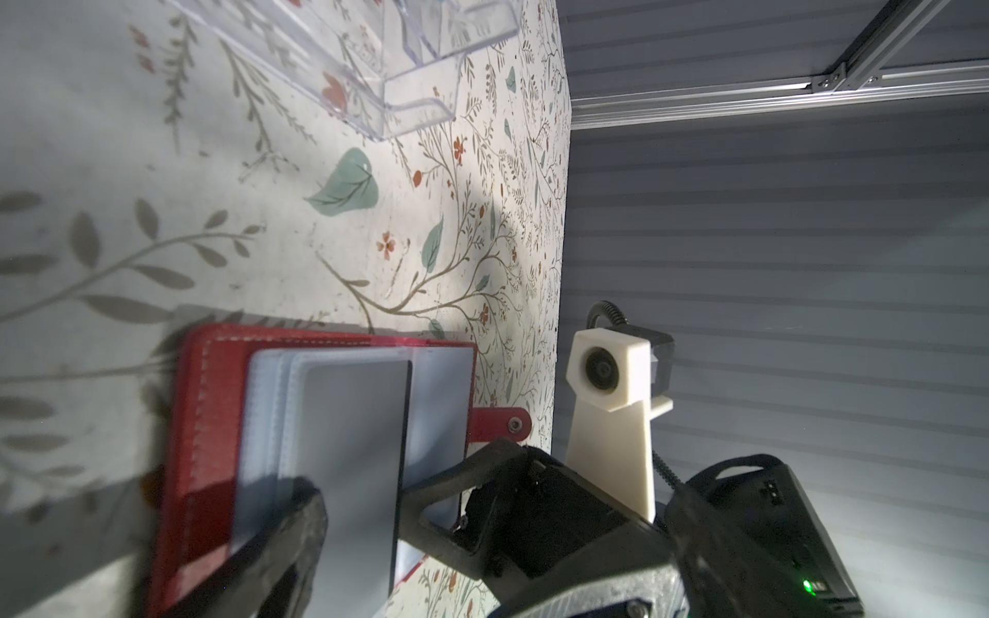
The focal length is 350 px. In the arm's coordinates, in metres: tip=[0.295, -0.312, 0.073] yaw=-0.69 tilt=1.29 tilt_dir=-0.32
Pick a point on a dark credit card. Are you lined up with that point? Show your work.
Dark credit card: at (354, 427)
Where the gripper would land if lowered vertically: (339, 479)
Gap right in the picture ≈ 0.007 m
Gap up in the picture ≈ 0.014 m
Picture right, in the arm's axes = (cos(yaw), sin(yaw)) = (cos(-0.69), sin(-0.69)) = (0.771, -0.637)
Picture up, in the arm's axes = (-sin(yaw), cos(yaw)) = (0.637, 0.771)
Move = gap right × picture right + gap up × picture up = 0.007 × (0.771, -0.637) + 0.014 × (0.637, 0.771) = (0.014, 0.006) m
Target = tip + move = (0.295, -0.312) + (0.014, 0.006) = (0.309, -0.306) m
Length of the move = √(0.014² + 0.006²) = 0.015 m
Lined up (within 0.02 m)? 0.015 < 0.02, so yes
